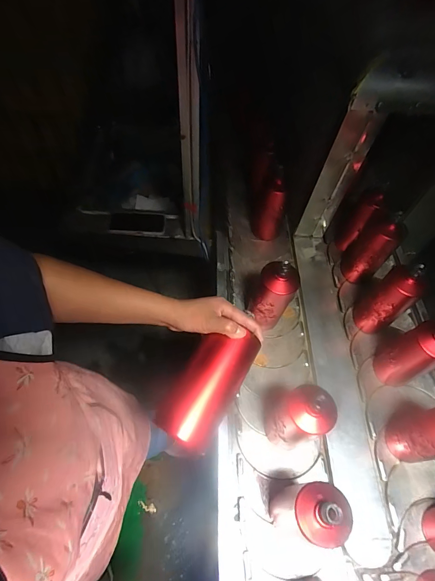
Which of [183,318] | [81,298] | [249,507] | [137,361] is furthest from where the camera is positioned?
[137,361]

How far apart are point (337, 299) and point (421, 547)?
0.533 meters

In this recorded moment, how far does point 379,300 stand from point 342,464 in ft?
1.184

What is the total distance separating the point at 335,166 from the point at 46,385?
749 mm

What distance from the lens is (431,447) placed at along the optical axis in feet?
1.859

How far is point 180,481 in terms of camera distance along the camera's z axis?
1.197 m

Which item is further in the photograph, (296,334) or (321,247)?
(321,247)

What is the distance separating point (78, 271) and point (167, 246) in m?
0.606

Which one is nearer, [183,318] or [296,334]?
[183,318]

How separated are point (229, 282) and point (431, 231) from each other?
2.060 ft

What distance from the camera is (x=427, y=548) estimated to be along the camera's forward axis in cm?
57.7

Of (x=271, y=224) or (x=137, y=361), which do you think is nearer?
(x=271, y=224)

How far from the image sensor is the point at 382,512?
1.937 feet

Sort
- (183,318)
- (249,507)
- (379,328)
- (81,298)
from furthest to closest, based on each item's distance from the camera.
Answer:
(379,328), (249,507), (183,318), (81,298)

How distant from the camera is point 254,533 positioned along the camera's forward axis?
1.893ft

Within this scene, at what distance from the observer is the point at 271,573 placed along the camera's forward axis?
1.793 feet

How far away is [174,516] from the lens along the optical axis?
3.735 feet

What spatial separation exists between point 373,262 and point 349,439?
0.432 m

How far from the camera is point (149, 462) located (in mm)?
1222

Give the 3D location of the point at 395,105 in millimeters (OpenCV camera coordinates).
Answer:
(340, -351, 653)

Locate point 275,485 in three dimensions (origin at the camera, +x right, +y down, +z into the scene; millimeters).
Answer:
(114, 383, 620)

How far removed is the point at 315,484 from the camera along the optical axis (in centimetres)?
47.0

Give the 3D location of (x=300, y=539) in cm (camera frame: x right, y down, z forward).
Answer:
(15.0, 45.0, 56.7)
